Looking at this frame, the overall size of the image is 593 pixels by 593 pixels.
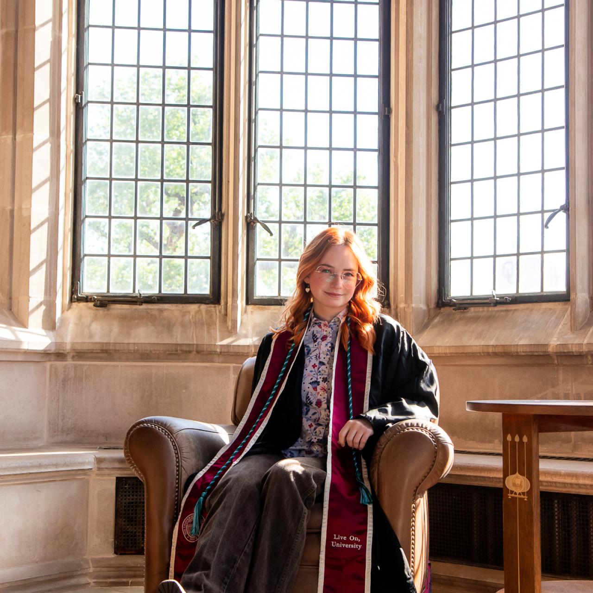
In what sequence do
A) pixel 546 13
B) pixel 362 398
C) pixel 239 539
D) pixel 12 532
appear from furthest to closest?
pixel 546 13
pixel 12 532
pixel 362 398
pixel 239 539

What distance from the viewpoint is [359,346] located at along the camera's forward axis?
278 centimetres

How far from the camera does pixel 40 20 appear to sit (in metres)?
4.26

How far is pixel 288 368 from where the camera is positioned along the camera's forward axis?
2836mm

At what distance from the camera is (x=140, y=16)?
4.52 metres

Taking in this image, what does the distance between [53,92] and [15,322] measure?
133cm

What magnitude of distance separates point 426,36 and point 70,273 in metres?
2.49

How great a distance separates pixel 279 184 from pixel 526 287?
1538 millimetres

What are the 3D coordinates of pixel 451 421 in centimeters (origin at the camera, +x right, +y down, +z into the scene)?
(81, 66, 392)

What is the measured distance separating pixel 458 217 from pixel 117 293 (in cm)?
203

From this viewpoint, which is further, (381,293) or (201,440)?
(381,293)

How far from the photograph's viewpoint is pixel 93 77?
4.50 metres

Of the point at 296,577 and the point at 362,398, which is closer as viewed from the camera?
the point at 296,577

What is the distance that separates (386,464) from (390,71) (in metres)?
2.79

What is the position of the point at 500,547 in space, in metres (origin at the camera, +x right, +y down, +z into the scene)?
(0.89, 1.10, 3.29)

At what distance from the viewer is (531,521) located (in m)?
2.21

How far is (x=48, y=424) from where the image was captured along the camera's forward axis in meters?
4.14

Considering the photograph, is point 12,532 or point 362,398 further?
point 12,532

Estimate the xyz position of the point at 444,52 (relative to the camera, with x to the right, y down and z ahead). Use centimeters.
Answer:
(87, -142, 438)

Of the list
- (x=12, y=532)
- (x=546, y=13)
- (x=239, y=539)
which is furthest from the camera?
(x=546, y=13)

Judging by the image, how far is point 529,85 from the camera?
4117 millimetres

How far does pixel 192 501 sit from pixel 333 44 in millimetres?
3028

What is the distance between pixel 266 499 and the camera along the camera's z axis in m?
2.28
